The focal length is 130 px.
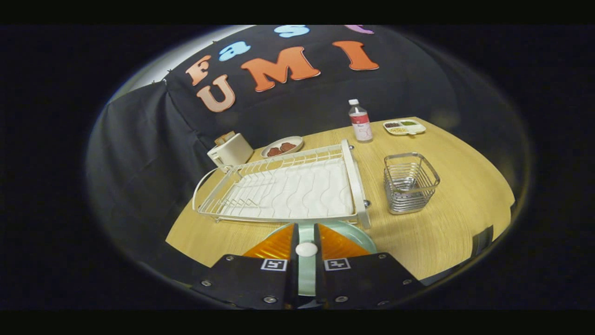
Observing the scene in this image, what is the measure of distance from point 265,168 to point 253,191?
0.127 metres

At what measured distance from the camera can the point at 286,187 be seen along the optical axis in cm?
35.9

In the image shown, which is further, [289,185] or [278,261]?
[289,185]

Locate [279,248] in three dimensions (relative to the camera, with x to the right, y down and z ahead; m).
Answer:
(-0.005, 0.063, 0.091)

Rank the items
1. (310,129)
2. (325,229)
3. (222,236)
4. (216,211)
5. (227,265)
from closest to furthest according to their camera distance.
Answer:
(227,265) < (325,229) < (222,236) < (216,211) < (310,129)

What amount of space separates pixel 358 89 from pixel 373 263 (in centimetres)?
71.7

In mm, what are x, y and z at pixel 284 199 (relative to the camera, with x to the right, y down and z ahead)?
(-2, 72, 328)

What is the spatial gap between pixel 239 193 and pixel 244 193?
0.087 ft

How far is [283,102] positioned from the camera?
0.610 metres

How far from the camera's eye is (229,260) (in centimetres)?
6.4

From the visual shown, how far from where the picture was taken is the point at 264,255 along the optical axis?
0.265 ft

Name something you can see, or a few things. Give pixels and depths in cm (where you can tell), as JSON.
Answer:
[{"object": "metal wire basket", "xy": [411, 182]}, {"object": "wooden table", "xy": [446, 218]}, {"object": "pale green plate", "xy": [364, 236]}, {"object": "white toaster", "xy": [230, 151], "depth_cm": 56.7}, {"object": "spoon", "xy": [306, 248]}, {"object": "red label", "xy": [360, 121], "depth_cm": 34.7}]

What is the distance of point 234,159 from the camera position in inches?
23.11

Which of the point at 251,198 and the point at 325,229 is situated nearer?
the point at 325,229

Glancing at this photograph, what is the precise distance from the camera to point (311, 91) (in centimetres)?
55.0

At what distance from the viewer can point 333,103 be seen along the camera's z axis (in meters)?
0.557

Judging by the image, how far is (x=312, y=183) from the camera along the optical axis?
33.1cm
